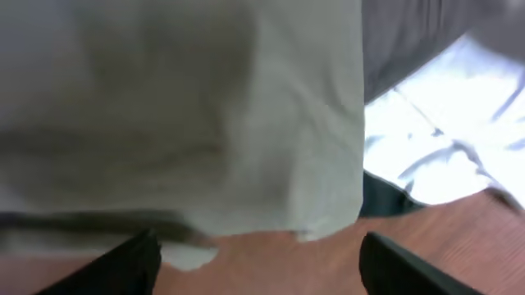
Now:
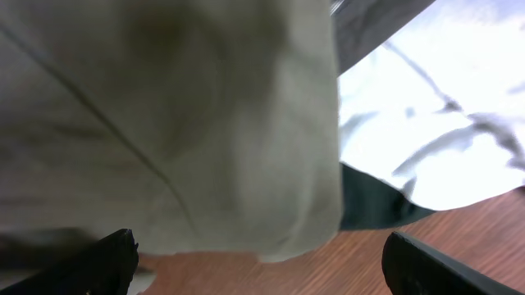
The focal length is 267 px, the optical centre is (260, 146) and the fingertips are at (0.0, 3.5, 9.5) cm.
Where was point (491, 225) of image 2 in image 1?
[468, 215]
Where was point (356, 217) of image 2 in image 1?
[371, 209]
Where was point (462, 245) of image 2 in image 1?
[447, 230]
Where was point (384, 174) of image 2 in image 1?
[392, 177]
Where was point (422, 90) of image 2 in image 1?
[418, 121]
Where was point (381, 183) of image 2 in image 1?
[390, 184]
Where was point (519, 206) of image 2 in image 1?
[486, 202]
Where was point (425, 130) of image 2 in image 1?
[420, 148]
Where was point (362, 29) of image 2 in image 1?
[378, 79]
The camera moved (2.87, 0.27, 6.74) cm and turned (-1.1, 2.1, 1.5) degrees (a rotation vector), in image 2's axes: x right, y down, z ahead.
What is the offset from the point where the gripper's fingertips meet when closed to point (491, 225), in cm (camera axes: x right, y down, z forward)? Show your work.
Same point in image 1: (468, 215)
Lens distortion: small
With the camera's turn undone = (468, 215) rotated by (1.1, -2.1, -1.5) degrees = (453, 203)
Parallax in x = 453 - 491 = -38 px
Pixels from centre = 453 - 260 = 193 px
Depth = (focal length * move right - pixels from centre * move ahead) / parallax = (267 * 2.87 - 193 * 6.74) / (-38) = (766.29 - 1300.82) / (-38) = -534.53 / (-38) = 14.1 cm
Right of the camera ≈ 12.4 cm
Down from the camera ≈ 4.2 cm
Offset = (right, down, depth) - fingertips = (12.4, 4.2, 14.1) - (0.0, 3.5, 9.5) = (12.4, 0.7, 4.6) cm
Between the fingers? no
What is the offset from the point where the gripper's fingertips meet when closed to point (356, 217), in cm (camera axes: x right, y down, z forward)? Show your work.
Same point in image 1: (371, 209)
Lens distortion: small
With the camera's turn undone = (371, 209) rotated by (1.1, -2.1, -1.5) degrees = (361, 200)
Parallax in y = 200 - 217 = -17 px
Pixels from centre = 200 - 146 = 54 px
Depth = (focal length * move down - pixels from centre * move ahead) / parallax = (267 * 0.27 - 54 * 6.74) / (-17) = (72.09 - 363.96) / (-17) = -291.87 / (-17) = 17.2 cm
Right of the camera = (x - centre x) * depth / focal length = (356 - 260) * 17.2 / 267 = 6.2 cm
Down from the camera = (y - centre y) * depth / focal length = (217 - 146) * 17.2 / 267 = 4.6 cm
Offset = (right, down, depth) - fingertips = (6.2, 4.6, 17.2) - (0.0, 3.5, 9.5) = (6.2, 1.1, 7.7) cm
Between the fingers? no
